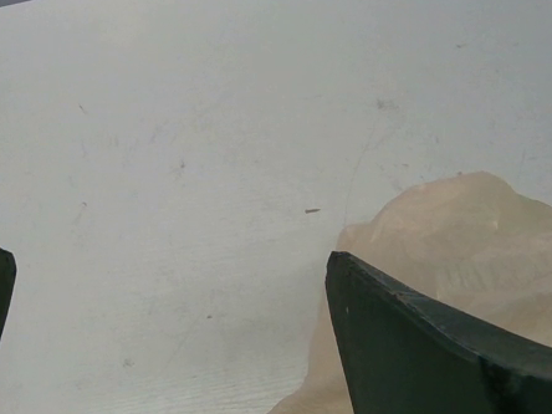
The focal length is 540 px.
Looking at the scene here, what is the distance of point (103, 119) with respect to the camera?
1.702ft

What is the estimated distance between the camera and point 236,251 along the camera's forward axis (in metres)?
0.447

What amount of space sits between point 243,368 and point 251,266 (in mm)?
82

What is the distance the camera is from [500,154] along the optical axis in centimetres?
48.6

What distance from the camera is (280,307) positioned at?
1.390 feet

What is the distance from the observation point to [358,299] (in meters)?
0.125

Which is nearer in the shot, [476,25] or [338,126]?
[338,126]

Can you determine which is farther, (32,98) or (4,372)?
(32,98)

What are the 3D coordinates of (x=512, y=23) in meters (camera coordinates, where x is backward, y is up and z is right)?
(-0.560, 0.178, 0.225)

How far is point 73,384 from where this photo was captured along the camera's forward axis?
0.394 meters

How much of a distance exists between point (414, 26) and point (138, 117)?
29.0cm

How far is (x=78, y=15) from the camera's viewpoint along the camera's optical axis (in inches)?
23.41

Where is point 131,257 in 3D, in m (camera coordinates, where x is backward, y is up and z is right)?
(-0.445, -0.044, -0.124)

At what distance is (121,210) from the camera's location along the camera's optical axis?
1.537 feet

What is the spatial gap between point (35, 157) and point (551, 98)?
1.563 feet

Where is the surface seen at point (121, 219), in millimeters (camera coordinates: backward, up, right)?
(-464, -11, -138)

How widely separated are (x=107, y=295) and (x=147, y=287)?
34 millimetres

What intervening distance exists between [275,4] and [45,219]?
33.5 cm

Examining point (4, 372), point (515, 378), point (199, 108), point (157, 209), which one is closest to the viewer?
point (515, 378)

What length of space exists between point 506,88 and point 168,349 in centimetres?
37.7

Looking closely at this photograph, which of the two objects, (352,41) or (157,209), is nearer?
(157,209)

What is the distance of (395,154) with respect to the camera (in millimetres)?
489

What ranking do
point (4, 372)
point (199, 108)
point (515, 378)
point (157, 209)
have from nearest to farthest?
point (515, 378) < point (4, 372) < point (157, 209) < point (199, 108)
